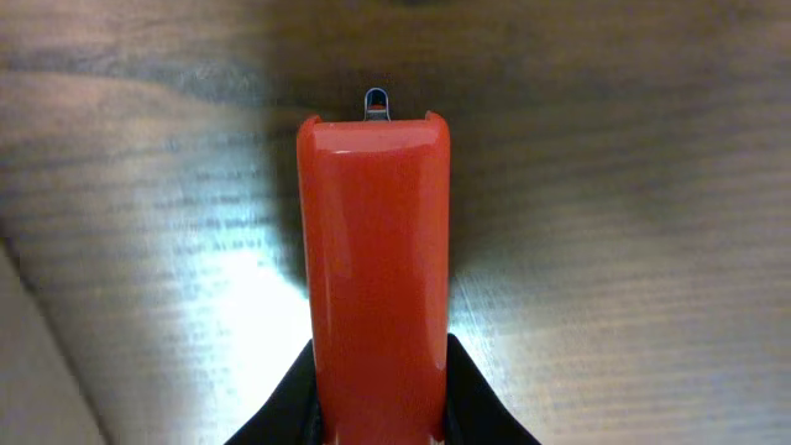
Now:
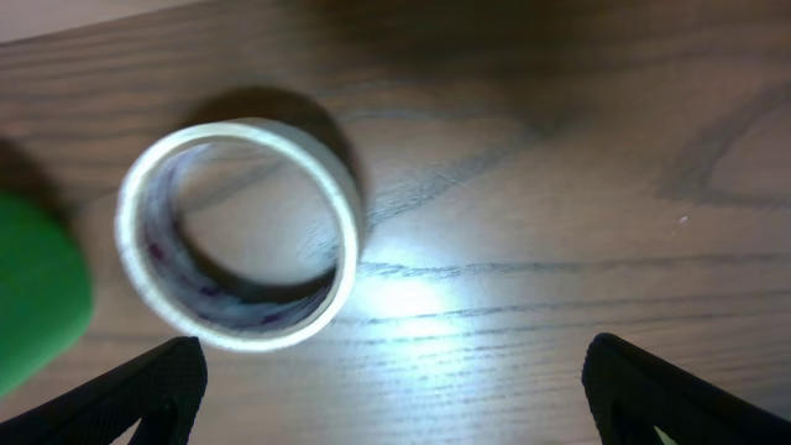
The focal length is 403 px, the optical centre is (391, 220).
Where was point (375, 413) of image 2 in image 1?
out of view
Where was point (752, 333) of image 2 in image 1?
out of view
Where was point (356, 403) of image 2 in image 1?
out of view
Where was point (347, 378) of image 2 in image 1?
out of view
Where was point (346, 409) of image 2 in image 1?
out of view
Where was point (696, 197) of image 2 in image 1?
out of view
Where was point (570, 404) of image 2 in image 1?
out of view
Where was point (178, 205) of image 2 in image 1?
out of view
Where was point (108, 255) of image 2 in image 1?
out of view
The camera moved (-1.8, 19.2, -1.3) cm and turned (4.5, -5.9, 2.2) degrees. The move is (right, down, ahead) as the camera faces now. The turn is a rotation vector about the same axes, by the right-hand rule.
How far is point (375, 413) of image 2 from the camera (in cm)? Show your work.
Match in image 1: out of view, so can't triangulate
Depth ≈ 19.8 cm
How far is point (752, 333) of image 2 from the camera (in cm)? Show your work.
Match in image 1: out of view, so can't triangulate
Depth ≈ 17.3 cm
